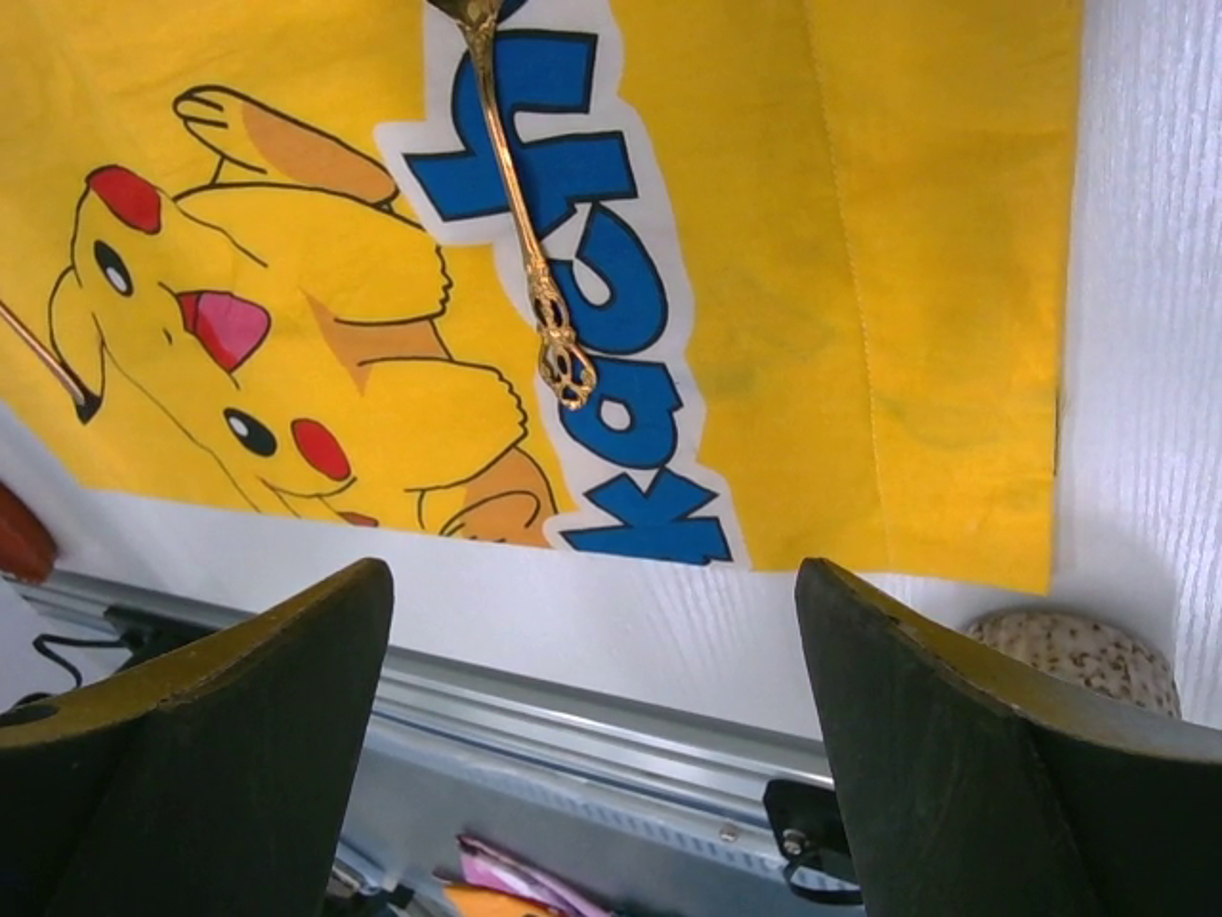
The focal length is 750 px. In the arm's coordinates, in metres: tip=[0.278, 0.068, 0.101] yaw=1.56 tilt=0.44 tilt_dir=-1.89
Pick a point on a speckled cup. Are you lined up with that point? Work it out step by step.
Speckled cup: at (1072, 648)
Spot straight below the gripper: (724, 346)
Error right in the picture ≈ 0.115 m
Error up in the picture ≈ -0.065 m
Picture right, in the arm's axes = (cos(yaw), sin(yaw)) = (cos(1.56), sin(1.56)) = (0.011, 1.000)
Picture up, in the arm's axes = (-sin(yaw), cos(yaw)) = (-1.000, 0.011)
Move = error right × picture right + error up × picture up = 0.115 × (0.011, 1.000) + (-0.065) × (-1.000, 0.011) = (0.066, 0.114) m
New position = tip + move = (0.278, 0.068) + (0.066, 0.114) = (0.344, 0.182) m
Distance to move = √(0.066² + 0.114²) = 0.132 m
Lined up (within 0.02 m)? 0.132 ≥ 0.02, so no
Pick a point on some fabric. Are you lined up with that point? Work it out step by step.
Fabric: at (799, 205)
Spot straight below the gripper: (724, 346)
Error right in the picture ≈ 0.014 m
Error up in the picture ≈ 0.044 m
Picture right, in the arm's axes = (cos(yaw), sin(yaw)) = (cos(1.56), sin(1.56)) = (0.011, 1.000)
Picture up, in the arm's axes = (-sin(yaw), cos(yaw)) = (-1.000, 0.011)
Move = error right × picture right + error up × picture up = 0.014 × (0.011, 1.000) + 0.044 × (-1.000, 0.011) = (-0.044, 0.014) m
New position = tip + move = (0.278, 0.068) + (-0.044, 0.014) = (0.234, 0.082) m
Distance to move = √((-0.044)² + 0.014²) = 0.046 m
Lined up (within 0.02 m)? 0.046 ≥ 0.02, so no
